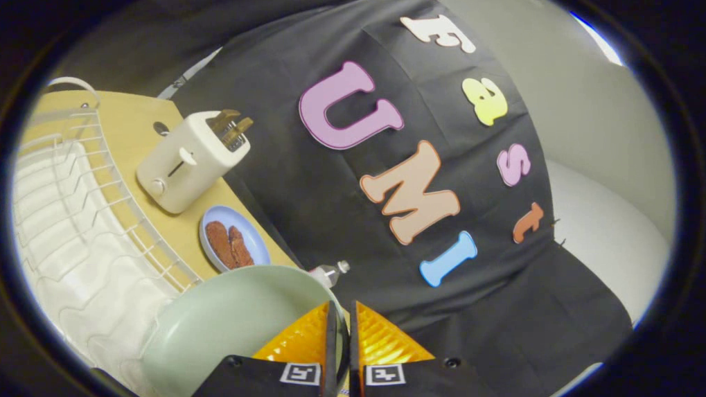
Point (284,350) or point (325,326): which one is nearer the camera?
Point (284,350)
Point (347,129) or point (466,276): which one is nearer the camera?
Point (347,129)
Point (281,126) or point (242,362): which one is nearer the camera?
Point (242,362)
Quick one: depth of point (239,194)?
725 mm
